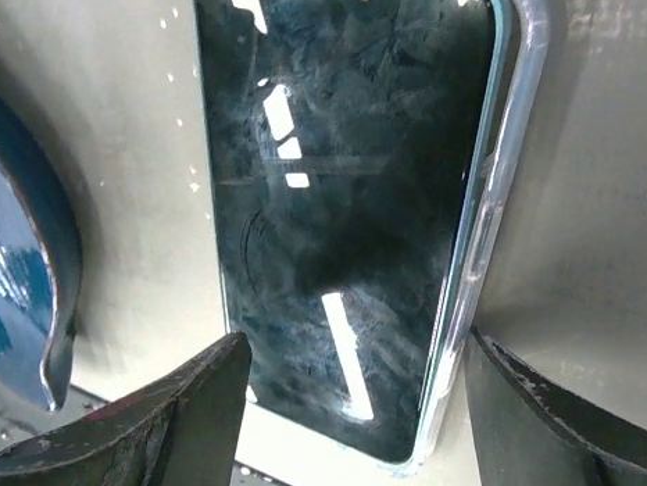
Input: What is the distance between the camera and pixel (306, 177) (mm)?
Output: 138
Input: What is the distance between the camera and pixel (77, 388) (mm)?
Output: 327
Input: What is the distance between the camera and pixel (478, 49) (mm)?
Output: 102
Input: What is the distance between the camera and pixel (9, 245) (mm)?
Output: 249
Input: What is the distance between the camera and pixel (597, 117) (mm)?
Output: 109
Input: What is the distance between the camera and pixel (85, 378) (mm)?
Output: 315
